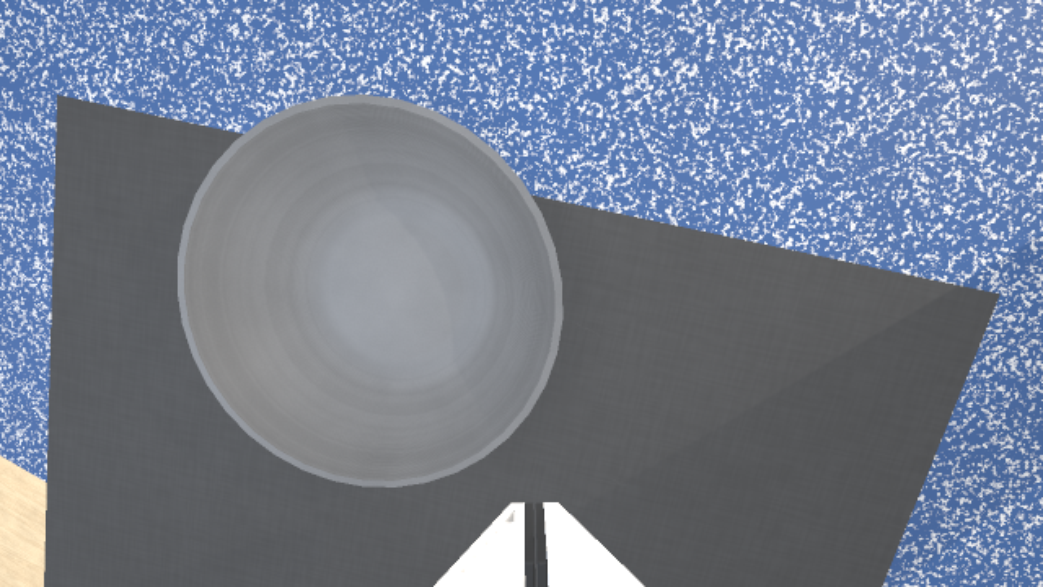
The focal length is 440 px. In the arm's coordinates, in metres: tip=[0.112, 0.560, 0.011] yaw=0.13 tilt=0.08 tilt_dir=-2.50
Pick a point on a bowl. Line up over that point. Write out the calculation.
Bowl: at (370, 291)
Going straight down, the gripper lands at: (543, 414)
Gap right in the picture ≈ -0.079 m
Gap up in the picture ≈ 0.064 m
Picture right, in the arm's axes = (cos(yaw), sin(yaw)) = (cos(0.13), sin(0.13)) = (0.992, 0.130)
Picture up, in the arm's axes = (-sin(yaw), cos(yaw)) = (-0.130, 0.992)
Move = gap right × picture right + gap up × picture up = -0.079 × (0.992, 0.130) + 0.064 × (-0.130, 0.992) = (-0.087, 0.053) m
Goal = tip + move = (0.112, 0.560) + (-0.087, 0.053) = (0.025, 0.613) m
Distance to move = √((-0.087)² + 0.053²) = 0.102 m
Lined up before the move (within 0.02 m)? 0.102 ≥ 0.02, so no
